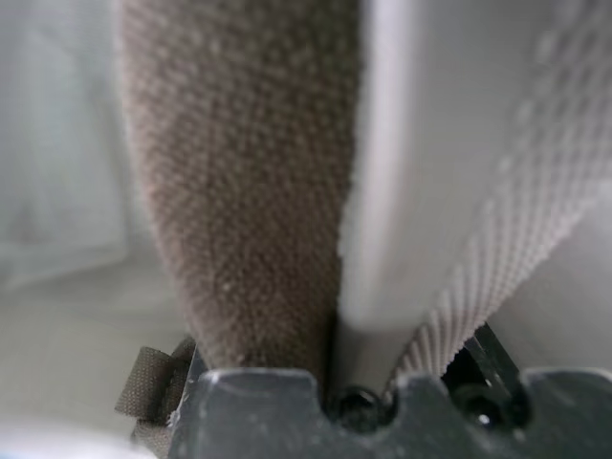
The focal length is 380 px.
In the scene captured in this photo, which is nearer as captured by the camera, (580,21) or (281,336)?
(580,21)

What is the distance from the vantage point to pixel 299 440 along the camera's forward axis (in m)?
0.047

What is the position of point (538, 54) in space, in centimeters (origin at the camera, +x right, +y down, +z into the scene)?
(2.9, -2.1, 4.5)

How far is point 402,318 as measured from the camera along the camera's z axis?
0.212ft

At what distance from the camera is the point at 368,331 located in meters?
0.066

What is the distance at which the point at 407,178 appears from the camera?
53 millimetres

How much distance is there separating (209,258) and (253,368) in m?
0.021

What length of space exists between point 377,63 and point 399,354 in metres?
0.049

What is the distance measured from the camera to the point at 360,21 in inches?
1.82

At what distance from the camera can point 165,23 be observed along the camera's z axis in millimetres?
47

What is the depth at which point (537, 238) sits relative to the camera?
6.0 centimetres

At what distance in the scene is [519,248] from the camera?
6.1 cm

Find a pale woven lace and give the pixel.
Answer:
(497, 259)

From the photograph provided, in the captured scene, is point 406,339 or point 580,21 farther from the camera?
point 406,339

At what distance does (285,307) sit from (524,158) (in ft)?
0.139

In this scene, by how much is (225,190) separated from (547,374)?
0.054 meters

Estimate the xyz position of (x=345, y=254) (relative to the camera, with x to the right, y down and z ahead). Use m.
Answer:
(0.007, 0.004, 0.062)
